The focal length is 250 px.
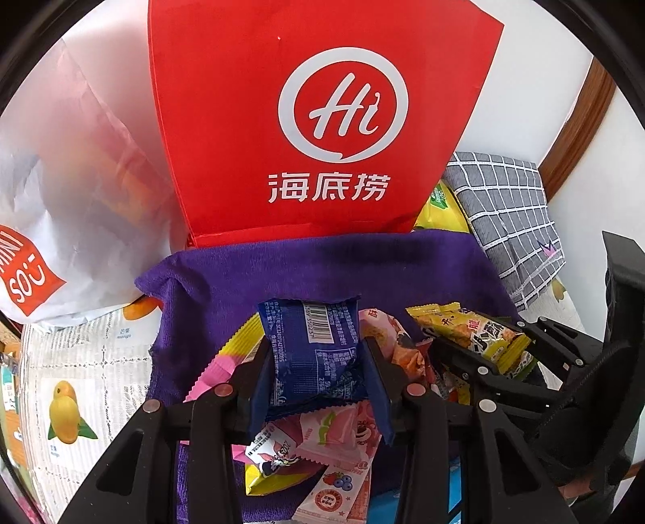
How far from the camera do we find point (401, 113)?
0.430ft

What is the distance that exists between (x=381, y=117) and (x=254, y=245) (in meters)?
0.141

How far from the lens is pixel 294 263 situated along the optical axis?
0.222 meters

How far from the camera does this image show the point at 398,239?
0.787 feet

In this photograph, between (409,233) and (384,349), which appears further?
(409,233)

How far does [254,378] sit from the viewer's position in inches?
3.22

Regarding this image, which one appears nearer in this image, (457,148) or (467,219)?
(467,219)

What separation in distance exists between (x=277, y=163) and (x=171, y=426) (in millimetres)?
155

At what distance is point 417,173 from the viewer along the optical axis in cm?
18.4

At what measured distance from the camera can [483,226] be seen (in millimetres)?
247

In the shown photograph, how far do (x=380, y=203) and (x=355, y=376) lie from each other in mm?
152

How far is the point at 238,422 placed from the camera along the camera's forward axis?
6.5 centimetres

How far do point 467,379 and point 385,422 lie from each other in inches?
3.76

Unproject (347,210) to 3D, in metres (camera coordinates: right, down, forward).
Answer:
(0.025, -0.059, 0.204)

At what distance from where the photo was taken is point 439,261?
0.257 meters

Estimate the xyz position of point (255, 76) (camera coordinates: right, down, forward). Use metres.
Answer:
(-0.032, -0.107, 0.095)

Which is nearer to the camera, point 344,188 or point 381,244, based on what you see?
point 344,188

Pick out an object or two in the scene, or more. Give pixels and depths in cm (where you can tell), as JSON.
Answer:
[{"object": "fruit-print cloth", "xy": [81, 382]}, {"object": "purple towel", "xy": [322, 274], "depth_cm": 23.2}, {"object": "dark blue snack packet", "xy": [312, 343], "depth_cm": 10.8}, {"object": "tall red paper bag", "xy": [322, 120], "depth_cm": 12.9}, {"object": "white plastic bag", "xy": [60, 181]}]
